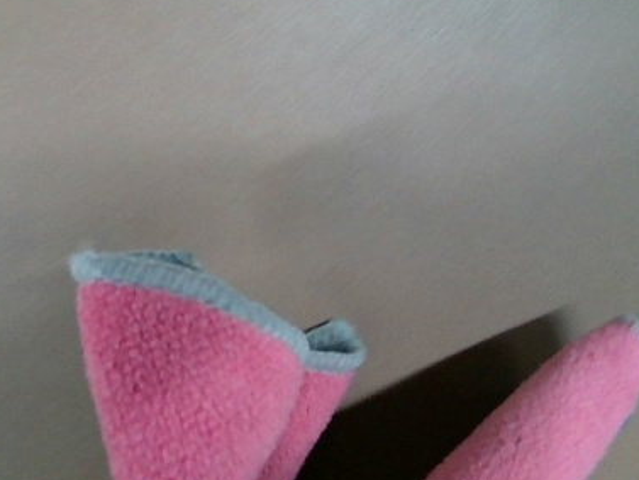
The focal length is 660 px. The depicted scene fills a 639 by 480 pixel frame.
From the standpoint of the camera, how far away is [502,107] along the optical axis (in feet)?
0.691

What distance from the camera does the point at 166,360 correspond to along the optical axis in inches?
4.29

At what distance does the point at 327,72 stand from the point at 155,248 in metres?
0.076

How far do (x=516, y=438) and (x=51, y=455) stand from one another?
14.3 centimetres

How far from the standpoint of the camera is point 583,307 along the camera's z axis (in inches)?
8.94

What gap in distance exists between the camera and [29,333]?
0.201m

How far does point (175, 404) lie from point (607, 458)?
0.187 m

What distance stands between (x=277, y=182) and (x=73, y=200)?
6.3 cm

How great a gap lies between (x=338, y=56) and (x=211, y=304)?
111mm

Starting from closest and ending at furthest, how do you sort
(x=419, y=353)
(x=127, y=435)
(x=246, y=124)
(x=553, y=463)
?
1. (x=127, y=435)
2. (x=553, y=463)
3. (x=246, y=124)
4. (x=419, y=353)

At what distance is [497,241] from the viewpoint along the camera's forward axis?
0.218 m

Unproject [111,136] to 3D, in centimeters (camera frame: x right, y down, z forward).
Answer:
(-6.4, -3.2, 19.4)

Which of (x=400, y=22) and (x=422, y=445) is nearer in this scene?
(x=400, y=22)

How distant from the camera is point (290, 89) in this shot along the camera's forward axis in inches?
7.86

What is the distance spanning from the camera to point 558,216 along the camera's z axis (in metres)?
0.220

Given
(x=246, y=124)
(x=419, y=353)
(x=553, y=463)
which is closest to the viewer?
(x=553, y=463)

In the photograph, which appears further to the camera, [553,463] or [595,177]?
[595,177]

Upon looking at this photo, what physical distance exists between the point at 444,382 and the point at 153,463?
0.454 feet

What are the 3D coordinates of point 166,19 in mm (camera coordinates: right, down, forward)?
(-46, -66, 190)

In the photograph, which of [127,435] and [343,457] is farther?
[343,457]

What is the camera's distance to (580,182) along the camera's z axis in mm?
219

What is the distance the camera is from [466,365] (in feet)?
0.734

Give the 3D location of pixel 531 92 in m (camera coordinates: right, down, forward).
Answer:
(0.066, -0.046, 0.211)
